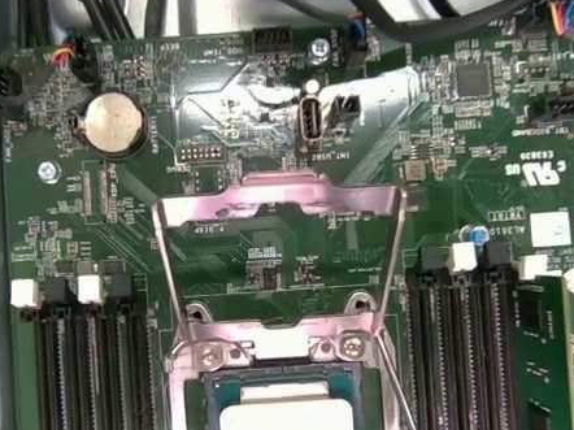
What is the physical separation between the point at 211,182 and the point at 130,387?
74 millimetres

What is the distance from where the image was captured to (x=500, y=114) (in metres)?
0.183

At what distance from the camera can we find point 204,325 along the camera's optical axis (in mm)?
169

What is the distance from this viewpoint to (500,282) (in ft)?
0.553

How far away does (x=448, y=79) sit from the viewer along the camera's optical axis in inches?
7.20

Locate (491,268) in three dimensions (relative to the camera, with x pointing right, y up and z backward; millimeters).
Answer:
(65, -17, -165)

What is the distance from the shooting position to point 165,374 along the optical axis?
16.7 centimetres

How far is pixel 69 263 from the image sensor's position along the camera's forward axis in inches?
6.70

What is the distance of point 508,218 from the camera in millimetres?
180

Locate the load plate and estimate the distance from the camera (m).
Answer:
(274,200), 0.175 m

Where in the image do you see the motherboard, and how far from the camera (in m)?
[237,100], 0.179 m

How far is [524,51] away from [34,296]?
18.2 centimetres

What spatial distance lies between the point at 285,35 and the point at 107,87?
6.3cm

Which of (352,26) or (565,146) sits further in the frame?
(565,146)

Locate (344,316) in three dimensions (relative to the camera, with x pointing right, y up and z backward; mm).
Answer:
(19, -34, -172)

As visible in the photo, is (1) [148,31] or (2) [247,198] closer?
(2) [247,198]

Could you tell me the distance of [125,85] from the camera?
6.99 inches

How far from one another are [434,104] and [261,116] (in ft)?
0.195
